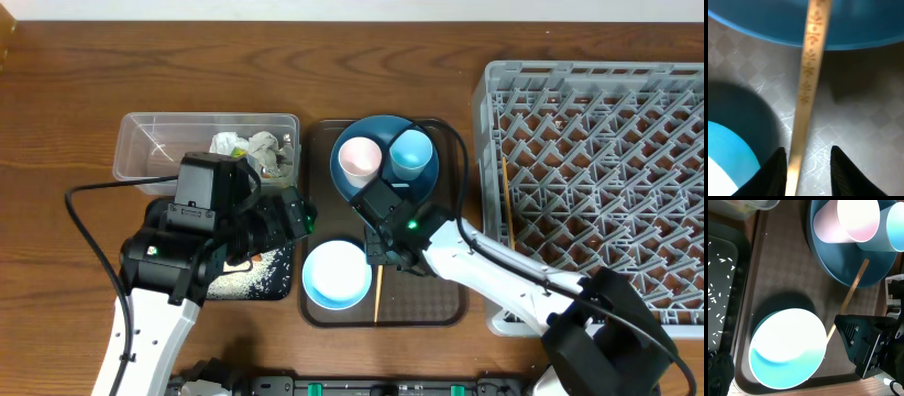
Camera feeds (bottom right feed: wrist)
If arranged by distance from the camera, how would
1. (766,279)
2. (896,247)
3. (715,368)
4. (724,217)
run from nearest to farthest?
(715,368) → (724,217) → (766,279) → (896,247)

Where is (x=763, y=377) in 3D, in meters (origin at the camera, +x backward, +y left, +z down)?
(-0.250, 0.059, 0.111)

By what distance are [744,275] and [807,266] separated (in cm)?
10.6

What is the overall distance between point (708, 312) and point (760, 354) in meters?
0.098

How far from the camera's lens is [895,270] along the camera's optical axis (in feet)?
1.350

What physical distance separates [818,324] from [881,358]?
101 millimetres

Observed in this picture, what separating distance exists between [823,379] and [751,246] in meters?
0.276

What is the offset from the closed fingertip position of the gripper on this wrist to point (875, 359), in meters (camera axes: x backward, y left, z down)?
(-0.109, -0.078, 0.038)

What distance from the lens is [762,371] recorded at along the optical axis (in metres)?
0.260

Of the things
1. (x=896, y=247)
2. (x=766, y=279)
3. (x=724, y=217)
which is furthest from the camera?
(x=896, y=247)

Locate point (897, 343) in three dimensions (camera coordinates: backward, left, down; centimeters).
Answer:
(-20.6, -10.9, 5.4)

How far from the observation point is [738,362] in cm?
26.5

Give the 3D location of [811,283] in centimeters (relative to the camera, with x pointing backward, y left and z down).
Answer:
(-30.9, -1.0, -2.6)

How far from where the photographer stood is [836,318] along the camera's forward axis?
28.2cm

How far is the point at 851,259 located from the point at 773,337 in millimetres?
205

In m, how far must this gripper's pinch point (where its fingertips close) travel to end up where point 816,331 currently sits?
0.189

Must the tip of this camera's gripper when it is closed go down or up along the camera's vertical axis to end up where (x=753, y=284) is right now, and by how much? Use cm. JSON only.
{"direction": "up", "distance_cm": 5.3}

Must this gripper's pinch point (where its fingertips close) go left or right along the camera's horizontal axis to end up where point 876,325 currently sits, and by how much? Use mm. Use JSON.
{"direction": "right", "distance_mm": 82}

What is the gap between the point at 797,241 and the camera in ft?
0.945

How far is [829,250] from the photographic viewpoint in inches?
12.43

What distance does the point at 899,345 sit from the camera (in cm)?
20.2

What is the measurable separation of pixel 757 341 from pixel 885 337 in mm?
182

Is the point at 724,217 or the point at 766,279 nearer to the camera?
the point at 724,217

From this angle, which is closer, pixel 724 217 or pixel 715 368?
pixel 715 368

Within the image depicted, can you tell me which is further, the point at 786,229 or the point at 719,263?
the point at 786,229

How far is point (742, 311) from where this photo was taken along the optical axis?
25.4 centimetres

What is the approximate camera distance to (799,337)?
11.84 inches
